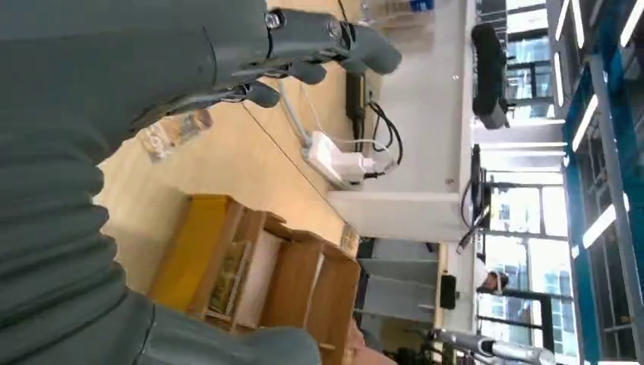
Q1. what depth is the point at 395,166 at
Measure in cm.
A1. About 69.4 centimetres.

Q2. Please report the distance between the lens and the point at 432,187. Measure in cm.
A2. The camera is 64.6 centimetres from the point at 432,187.

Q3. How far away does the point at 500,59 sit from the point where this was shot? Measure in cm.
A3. Around 62.2 centimetres.

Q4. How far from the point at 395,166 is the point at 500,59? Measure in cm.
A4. Estimated: 28.4 centimetres.

